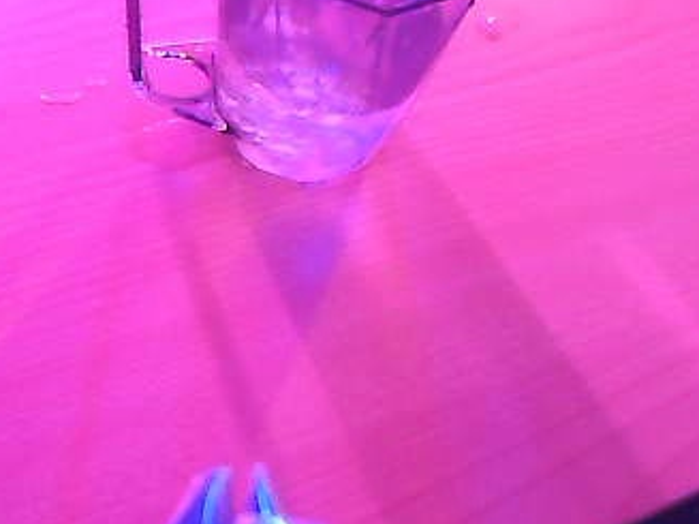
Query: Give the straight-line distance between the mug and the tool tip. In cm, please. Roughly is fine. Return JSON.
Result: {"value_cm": 19}
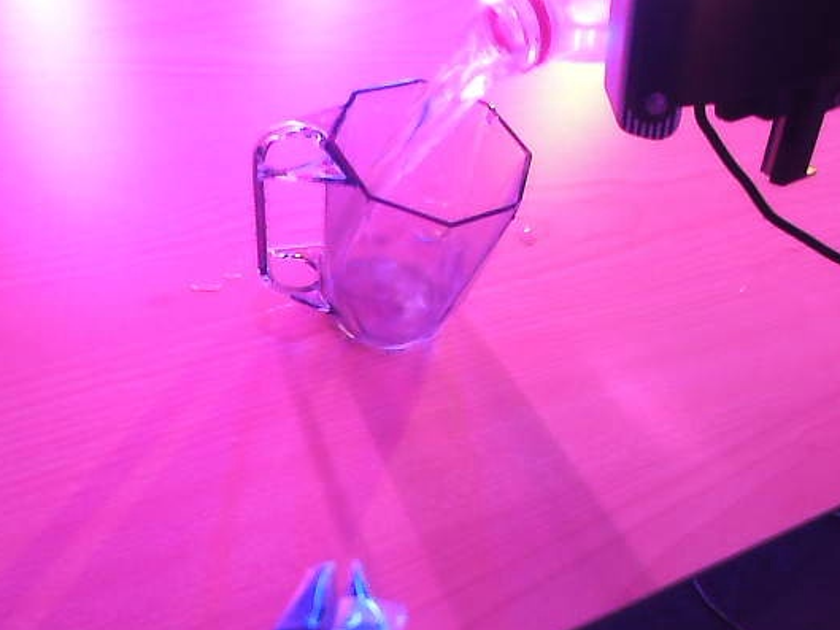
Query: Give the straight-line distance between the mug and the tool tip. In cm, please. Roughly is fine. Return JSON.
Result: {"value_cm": 20}
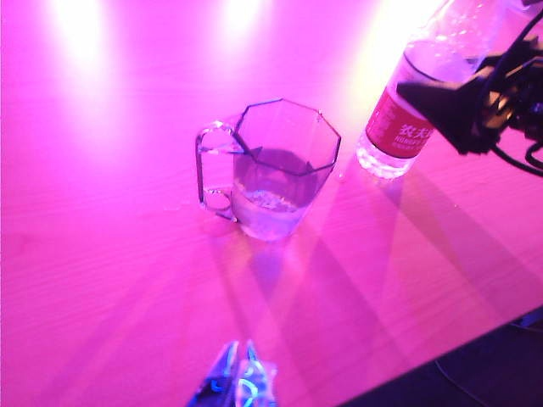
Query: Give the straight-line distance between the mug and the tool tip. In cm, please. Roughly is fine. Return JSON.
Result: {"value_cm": 26}
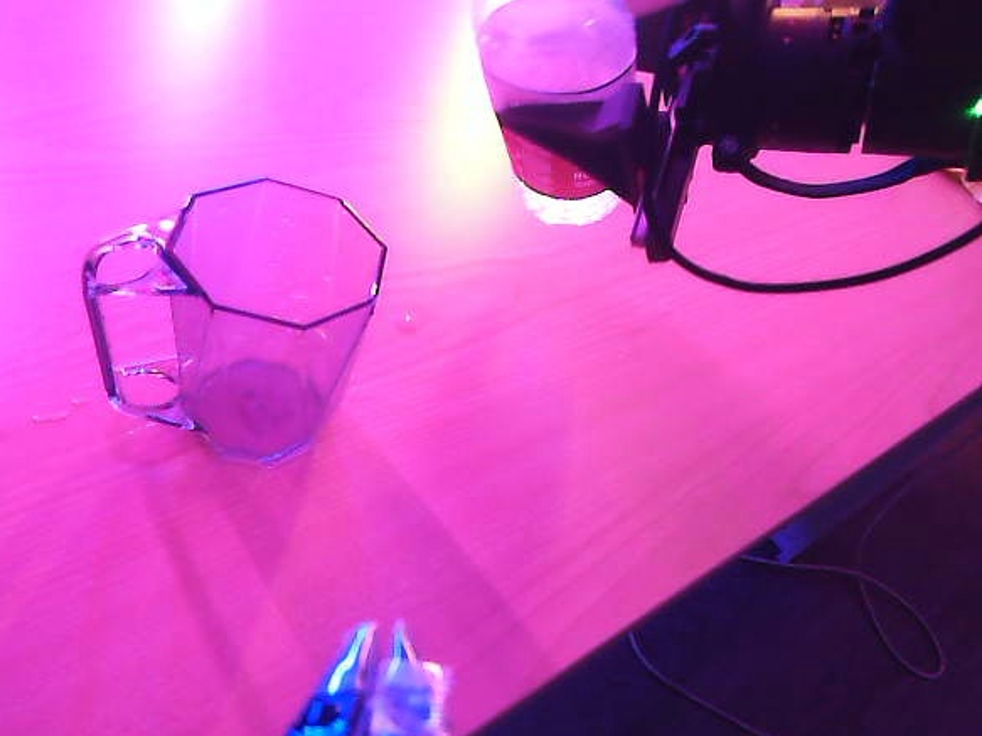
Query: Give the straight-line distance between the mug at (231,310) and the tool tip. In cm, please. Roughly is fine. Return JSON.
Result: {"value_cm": 19}
